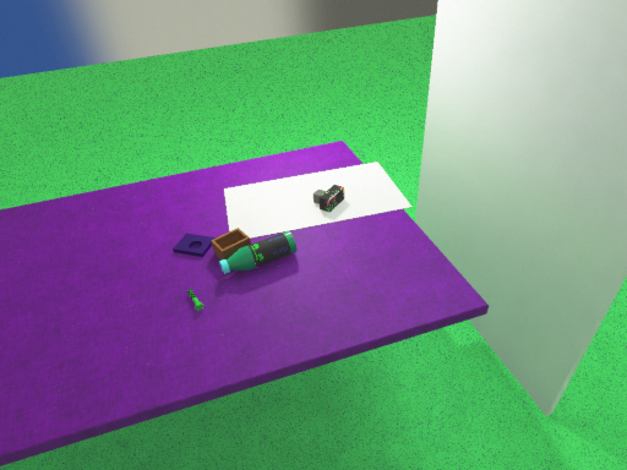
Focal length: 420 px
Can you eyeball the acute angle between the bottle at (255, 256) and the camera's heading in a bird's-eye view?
~66°

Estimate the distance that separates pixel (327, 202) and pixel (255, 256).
~26.6 centimeters

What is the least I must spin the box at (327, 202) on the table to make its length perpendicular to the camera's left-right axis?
~37°

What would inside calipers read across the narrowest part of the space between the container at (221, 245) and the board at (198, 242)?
~2.0 centimeters

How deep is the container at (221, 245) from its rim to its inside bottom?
~3.1 centimeters

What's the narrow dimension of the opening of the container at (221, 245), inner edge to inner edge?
~4.2 centimeters

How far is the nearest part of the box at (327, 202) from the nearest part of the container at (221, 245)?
~22.2 centimeters

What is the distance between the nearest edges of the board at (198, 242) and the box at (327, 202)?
~28.1 centimeters

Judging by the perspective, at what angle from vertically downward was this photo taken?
~52°

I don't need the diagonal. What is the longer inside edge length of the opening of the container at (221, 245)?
~6.2 centimeters

